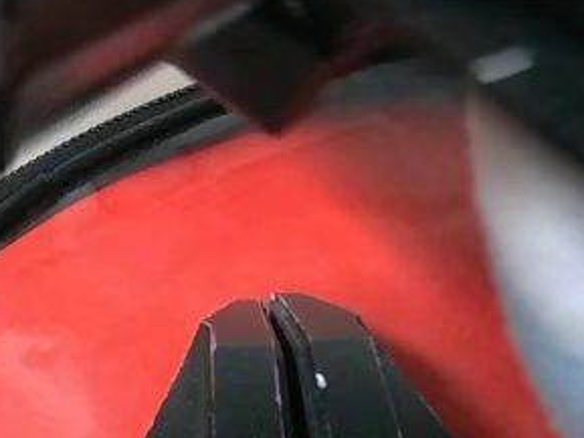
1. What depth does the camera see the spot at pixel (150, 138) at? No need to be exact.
Roughly 128 mm
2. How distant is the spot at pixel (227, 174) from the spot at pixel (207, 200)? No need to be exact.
Roughly 5 mm
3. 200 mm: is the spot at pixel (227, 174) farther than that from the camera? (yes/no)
No
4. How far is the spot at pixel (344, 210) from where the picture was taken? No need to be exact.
Roughly 114 mm
